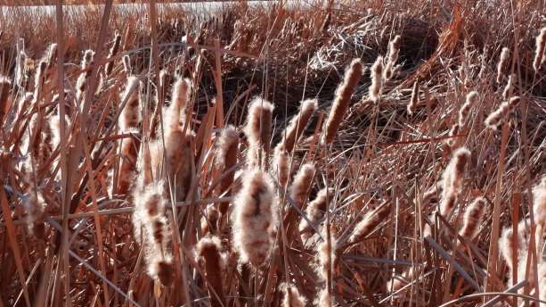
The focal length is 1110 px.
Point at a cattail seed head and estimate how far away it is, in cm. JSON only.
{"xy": [254, 218], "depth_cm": 175.7}
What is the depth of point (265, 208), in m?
1.748
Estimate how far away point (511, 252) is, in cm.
222.6
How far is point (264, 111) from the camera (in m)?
2.179
